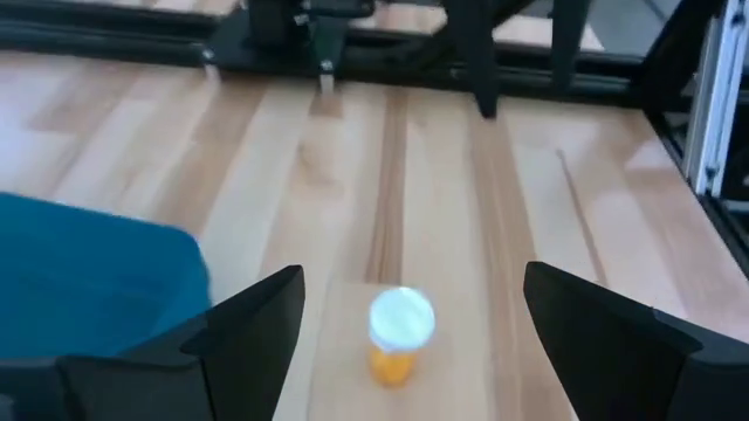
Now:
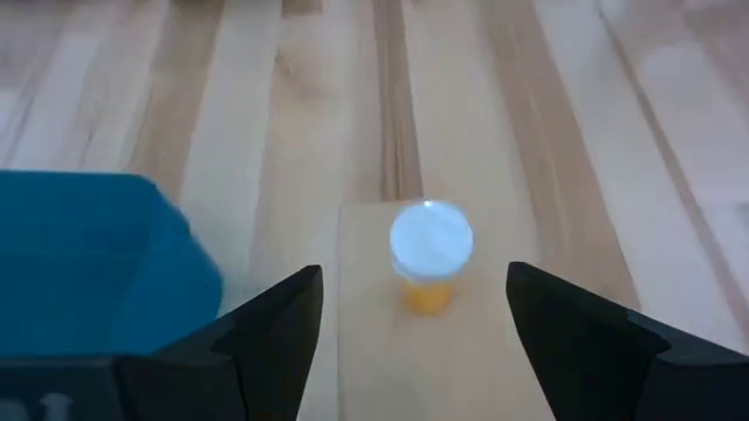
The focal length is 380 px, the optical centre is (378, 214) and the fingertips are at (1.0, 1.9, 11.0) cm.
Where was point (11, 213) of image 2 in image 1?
[56, 243]
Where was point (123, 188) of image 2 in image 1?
[162, 238]
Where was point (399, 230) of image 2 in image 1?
[377, 307]
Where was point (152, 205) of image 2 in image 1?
[185, 257]
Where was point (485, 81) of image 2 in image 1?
[465, 199]
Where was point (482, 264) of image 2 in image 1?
[441, 348]
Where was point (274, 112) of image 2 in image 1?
[288, 192]
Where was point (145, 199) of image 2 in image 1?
[180, 251]
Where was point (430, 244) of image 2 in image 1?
[402, 320]
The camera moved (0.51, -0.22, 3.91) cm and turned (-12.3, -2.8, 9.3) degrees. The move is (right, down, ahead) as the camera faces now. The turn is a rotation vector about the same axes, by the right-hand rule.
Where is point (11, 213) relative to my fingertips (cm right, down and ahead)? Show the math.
Same point in image 1: (56, 243)
Lens distortion: small
With the camera's turn undone = (56, 243) rotated by (12.3, 2.8, -9.3) degrees = (91, 210)
Parallax in x = 91 - 11 = 80 px
Pixels from centre = 91 - 378 = -287 px
Depth = (focal length * move right - pixels from centre * move ahead) / parallax = (380 * 0.51 - (-287) * 3.91) / 80 = (193.8 - (-1122.17)) / 80 = 1315.97 / 80 = 16.4 cm
Right of the camera ≈ -16.0 cm
Down from the camera ≈ 0.0 cm
Offset = (right, down, depth) - fingertips = (-16.0, 0.0, 16.4) - (1.0, 1.9, 11.0) = (-17.0, -1.9, 5.4) cm
Between the fingers? no
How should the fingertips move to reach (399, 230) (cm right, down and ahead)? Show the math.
Same point in image 1: (377, 307)
Lens distortion: small
With the camera's turn undone = (377, 307) rotated by (12.3, 2.8, -9.3) degrees = (403, 222)
Parallax in y = 222 - 230 = -8 px, too small to triangulate
Depth by eye ≈ 12.3 cm
Right of the camera = (x - centre x) * depth / focal length = (399 - 378) * 12.3 / 380 = 0.7 cm
Down from the camera = (y - centre y) * depth / focal length = (230 - 214) * 12.3 / 380 = 0.5 cm
Offset = (right, down, depth) - fingertips = (0.7, 0.5, 12.3) - (1.0, 1.9, 11.0) = (-0.3, -1.4, 1.3) cm
Between the fingers? no
